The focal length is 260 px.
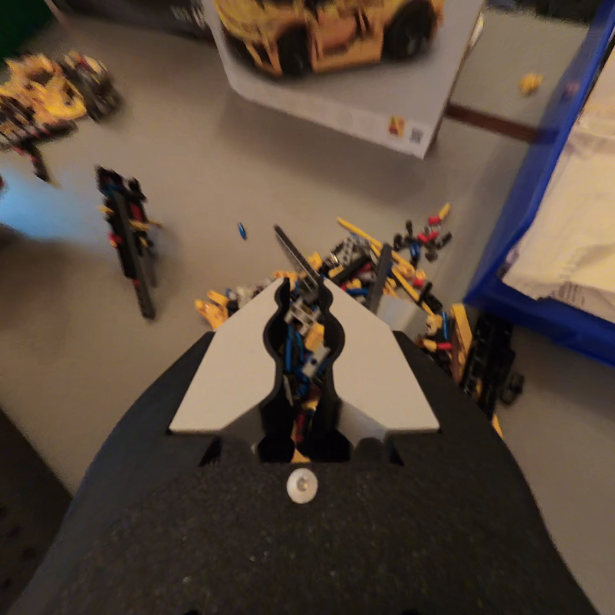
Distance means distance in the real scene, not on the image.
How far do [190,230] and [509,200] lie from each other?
307mm

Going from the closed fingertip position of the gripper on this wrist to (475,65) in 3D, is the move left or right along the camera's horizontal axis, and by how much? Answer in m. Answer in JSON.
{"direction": "right", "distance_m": 0.193}

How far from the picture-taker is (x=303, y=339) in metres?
0.206

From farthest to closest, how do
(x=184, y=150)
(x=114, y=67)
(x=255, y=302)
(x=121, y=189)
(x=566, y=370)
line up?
(x=114, y=67), (x=184, y=150), (x=121, y=189), (x=566, y=370), (x=255, y=302)

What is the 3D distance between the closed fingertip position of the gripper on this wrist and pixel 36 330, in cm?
31.4

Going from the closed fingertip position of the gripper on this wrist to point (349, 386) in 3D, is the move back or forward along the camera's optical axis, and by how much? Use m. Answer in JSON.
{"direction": "back", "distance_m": 0.078}

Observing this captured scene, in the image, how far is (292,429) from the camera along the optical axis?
0.649 ft

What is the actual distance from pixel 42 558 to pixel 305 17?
480 mm

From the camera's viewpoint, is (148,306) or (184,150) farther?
(184,150)

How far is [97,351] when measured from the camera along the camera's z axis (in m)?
0.257

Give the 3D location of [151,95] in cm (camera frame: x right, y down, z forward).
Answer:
(-21.8, -29.6, 36.1)

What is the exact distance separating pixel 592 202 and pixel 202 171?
0.354 meters

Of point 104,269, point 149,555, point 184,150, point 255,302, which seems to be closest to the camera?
point 149,555

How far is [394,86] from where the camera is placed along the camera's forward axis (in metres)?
0.236

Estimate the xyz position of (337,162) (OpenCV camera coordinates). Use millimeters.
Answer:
(33, -160, 284)

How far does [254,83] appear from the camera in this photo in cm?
30.6

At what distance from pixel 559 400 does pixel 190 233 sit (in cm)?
36.1

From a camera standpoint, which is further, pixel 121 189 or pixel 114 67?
pixel 114 67

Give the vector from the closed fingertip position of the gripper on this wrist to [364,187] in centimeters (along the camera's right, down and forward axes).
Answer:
(6.0, -11.0, 11.7)

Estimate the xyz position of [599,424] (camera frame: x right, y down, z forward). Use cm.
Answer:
(20.7, 8.3, 18.3)

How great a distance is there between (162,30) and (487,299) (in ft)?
1.943

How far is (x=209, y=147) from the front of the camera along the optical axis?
317 mm

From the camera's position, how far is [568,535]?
0.168 m

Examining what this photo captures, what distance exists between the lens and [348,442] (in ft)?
0.596

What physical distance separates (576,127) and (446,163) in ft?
0.308

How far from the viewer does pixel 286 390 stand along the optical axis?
0.623 feet

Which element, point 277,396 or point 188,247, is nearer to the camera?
point 277,396
